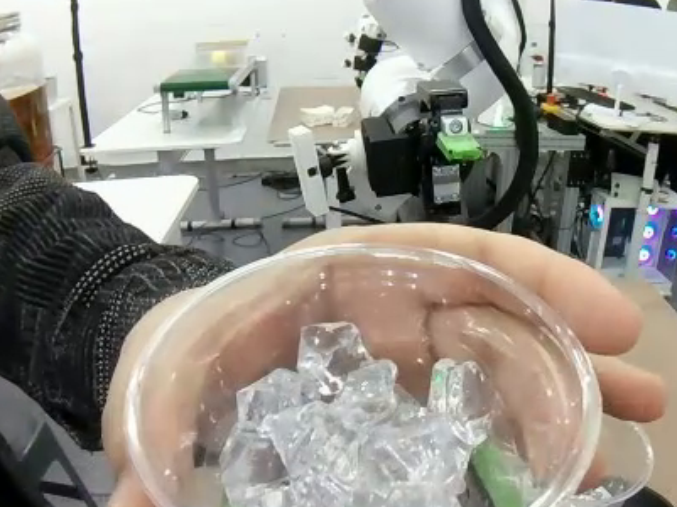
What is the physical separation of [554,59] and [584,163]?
447 mm

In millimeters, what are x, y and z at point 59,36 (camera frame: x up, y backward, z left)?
(1233, -3040, 1549)

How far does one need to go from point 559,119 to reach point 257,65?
1.314 meters

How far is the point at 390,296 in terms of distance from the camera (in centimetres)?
16.2

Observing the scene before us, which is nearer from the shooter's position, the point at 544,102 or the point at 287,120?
the point at 287,120

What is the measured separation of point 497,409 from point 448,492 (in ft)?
0.096

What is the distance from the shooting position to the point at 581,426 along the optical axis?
117mm

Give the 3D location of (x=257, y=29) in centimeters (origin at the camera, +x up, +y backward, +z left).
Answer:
(121.4, -315.0, 43.7)

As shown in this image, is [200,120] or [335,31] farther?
[335,31]

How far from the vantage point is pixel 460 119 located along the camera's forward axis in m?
0.396

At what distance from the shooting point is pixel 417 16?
539 mm

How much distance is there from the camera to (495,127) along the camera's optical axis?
211.1cm

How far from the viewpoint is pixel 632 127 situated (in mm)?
2032

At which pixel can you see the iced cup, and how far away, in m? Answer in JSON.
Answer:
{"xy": [358, 463], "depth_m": 0.123}

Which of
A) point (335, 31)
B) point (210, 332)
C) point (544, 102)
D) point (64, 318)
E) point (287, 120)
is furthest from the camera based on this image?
point (335, 31)

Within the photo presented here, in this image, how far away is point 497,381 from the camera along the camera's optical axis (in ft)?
0.468

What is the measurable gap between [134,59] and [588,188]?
7.959 ft

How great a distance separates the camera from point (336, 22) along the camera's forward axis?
3162 millimetres
